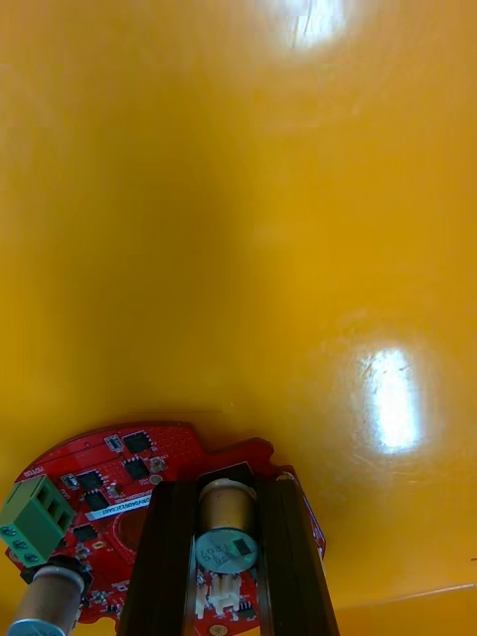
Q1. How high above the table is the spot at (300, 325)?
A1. 0.000 meters.

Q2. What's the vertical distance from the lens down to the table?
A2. 0.079 meters.

